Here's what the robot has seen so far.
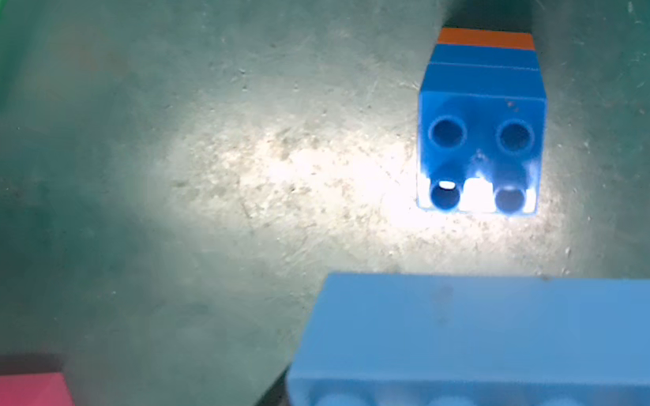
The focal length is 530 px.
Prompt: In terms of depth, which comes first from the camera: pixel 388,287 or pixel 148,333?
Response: It looks like pixel 388,287 is nearer.

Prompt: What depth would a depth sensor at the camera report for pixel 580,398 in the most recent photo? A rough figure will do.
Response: 8 centimeters, roughly.

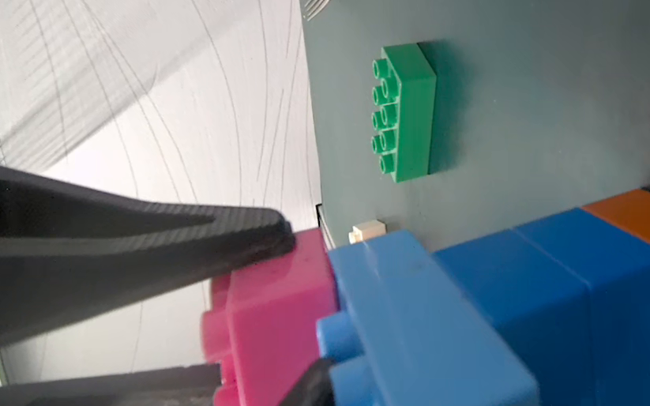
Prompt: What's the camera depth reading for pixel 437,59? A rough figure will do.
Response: Looks like 25 centimeters.

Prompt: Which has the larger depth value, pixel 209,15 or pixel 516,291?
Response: Farther: pixel 209,15

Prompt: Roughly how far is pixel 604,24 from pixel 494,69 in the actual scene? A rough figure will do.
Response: Somewhere around 7 centimeters.

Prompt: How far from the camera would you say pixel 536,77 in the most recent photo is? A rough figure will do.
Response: Roughly 16 centimeters.

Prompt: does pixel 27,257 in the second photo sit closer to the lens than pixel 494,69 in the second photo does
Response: yes

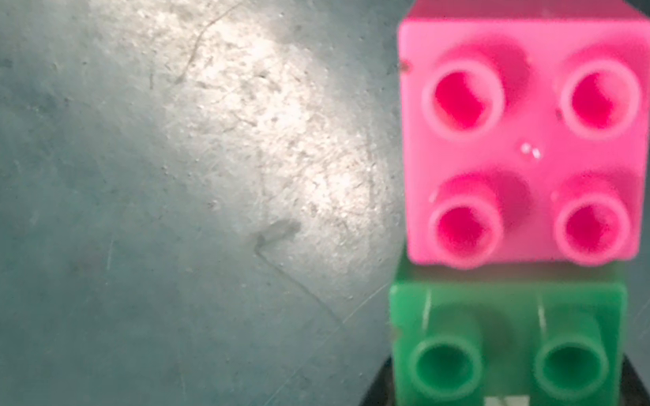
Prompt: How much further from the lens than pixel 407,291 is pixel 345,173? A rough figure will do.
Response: About 11 centimeters further away.

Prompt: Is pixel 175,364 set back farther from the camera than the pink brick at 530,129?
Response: yes

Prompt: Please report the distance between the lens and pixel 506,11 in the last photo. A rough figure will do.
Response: Maybe 6 centimeters.

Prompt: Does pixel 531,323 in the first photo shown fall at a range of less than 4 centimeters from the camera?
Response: no

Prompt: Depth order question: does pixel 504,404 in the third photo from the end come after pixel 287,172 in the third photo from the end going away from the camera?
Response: no

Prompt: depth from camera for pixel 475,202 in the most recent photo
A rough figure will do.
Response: Its depth is about 7 centimeters.

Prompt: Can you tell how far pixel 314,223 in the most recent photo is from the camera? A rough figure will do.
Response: Roughly 20 centimeters from the viewpoint.

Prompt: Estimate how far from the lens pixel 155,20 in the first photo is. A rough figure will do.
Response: Roughly 20 centimeters.

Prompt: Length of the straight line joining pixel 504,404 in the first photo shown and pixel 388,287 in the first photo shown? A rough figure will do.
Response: About 3 centimeters.

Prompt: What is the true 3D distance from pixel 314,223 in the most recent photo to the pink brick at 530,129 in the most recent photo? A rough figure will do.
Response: Best guess: 14 centimeters.

